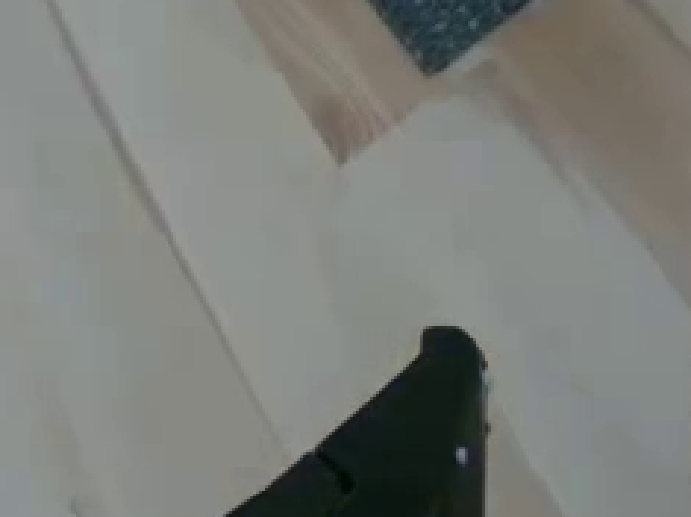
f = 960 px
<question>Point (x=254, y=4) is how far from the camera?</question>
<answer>25.4 centimetres</answer>
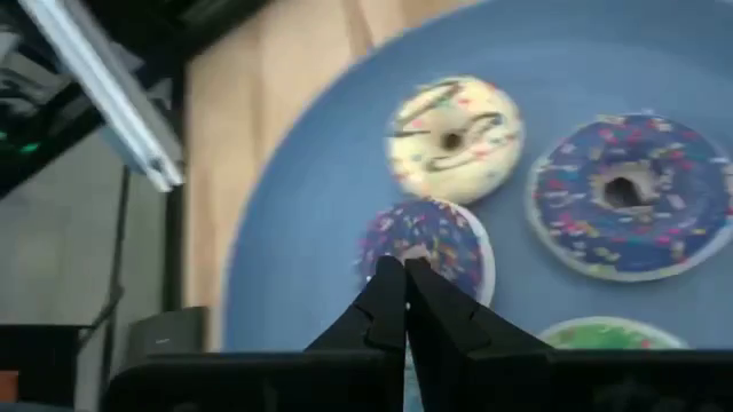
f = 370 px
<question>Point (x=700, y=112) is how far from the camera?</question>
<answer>10.4 centimetres</answer>
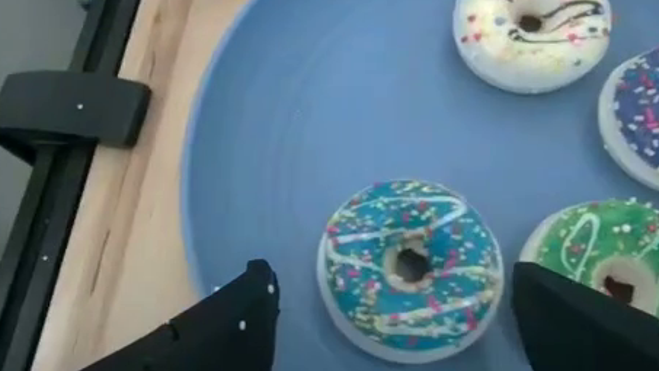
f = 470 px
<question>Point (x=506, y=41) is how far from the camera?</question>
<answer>14.2 centimetres</answer>
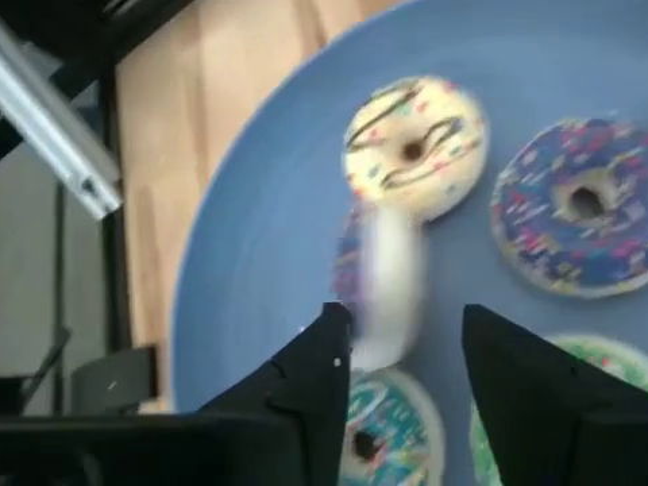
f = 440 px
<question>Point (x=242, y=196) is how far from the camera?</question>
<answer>17.1 centimetres</answer>
